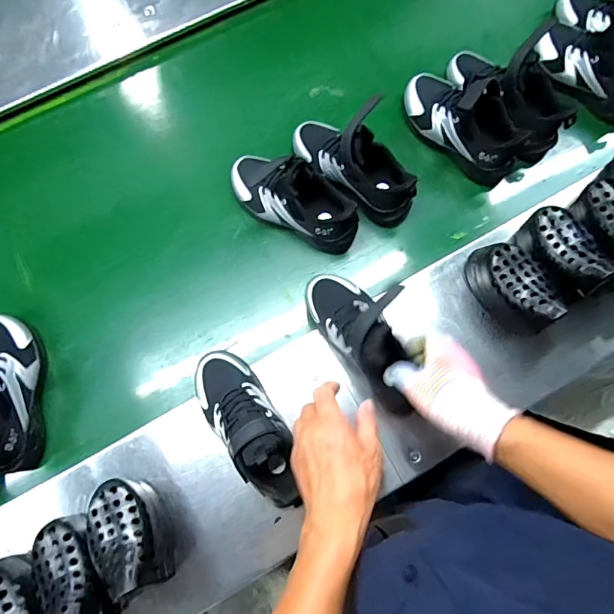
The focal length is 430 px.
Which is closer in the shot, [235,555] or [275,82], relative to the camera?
[235,555]

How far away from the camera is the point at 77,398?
2.210 ft

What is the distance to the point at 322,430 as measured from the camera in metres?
0.42

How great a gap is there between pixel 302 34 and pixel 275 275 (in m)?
0.43

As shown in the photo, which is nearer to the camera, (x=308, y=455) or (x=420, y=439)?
(x=308, y=455)

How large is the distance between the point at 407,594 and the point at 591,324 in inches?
19.74

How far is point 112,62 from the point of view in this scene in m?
0.75

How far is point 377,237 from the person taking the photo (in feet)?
2.30

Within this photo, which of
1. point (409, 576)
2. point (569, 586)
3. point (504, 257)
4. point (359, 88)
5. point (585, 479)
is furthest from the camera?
point (359, 88)

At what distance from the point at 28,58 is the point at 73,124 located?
0.14 metres

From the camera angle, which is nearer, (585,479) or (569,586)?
(569,586)

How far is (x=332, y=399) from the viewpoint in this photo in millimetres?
442

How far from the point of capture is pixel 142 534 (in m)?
0.47

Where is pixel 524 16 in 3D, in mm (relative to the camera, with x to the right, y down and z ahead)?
(385, -514, 767)

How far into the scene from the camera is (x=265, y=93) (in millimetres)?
742

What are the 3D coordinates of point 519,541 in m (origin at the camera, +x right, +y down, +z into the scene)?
(0.164, 0.181, 0.334)

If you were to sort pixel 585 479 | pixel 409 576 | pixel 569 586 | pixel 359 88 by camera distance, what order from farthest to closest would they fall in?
pixel 359 88 > pixel 585 479 > pixel 409 576 > pixel 569 586

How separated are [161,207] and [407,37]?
52.0 cm

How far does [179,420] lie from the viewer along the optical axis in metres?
0.58

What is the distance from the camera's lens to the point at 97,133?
74.5cm

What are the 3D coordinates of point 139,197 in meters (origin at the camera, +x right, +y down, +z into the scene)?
(-0.290, -0.191, 0.751)

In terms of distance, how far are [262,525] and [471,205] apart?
565mm

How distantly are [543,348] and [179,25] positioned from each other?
789 millimetres
